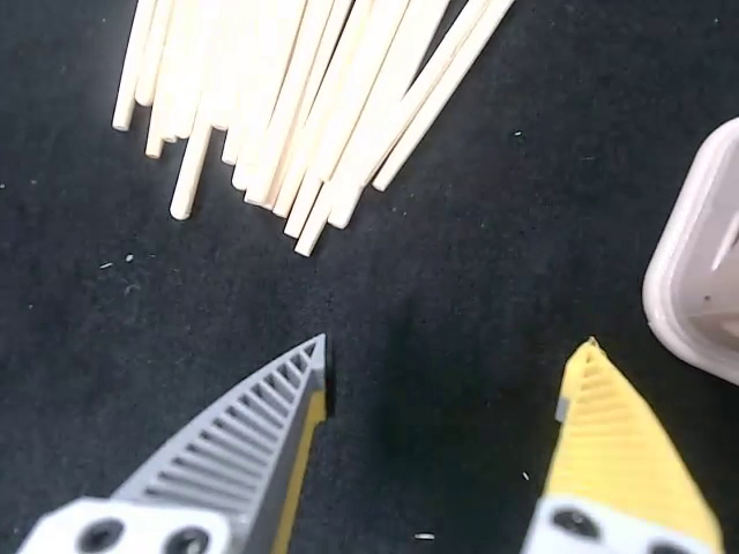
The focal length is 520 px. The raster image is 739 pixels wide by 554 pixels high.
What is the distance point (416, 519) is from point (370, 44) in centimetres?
17.0

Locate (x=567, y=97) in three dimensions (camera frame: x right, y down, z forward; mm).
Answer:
(69, -62, 182)

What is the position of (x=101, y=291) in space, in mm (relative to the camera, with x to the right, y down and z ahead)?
(-104, 6, 202)

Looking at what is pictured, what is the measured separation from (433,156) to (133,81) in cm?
12.8

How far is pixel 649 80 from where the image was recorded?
178 mm

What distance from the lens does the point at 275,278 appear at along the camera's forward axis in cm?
19.1

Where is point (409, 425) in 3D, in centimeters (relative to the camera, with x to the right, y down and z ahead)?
(1.4, 5.1, 17.7)

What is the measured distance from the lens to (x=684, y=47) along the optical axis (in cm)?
17.8

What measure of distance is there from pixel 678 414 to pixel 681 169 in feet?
0.259

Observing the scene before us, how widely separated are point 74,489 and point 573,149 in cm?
21.8

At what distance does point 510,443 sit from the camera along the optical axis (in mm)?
170

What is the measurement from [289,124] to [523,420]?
0.445 ft

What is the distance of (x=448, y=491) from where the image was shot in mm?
172

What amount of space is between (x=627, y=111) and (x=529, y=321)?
0.079 metres

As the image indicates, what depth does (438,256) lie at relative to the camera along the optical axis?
18.2cm

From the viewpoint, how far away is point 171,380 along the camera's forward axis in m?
0.193

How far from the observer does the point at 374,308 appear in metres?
0.183

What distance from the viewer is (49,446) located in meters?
0.197
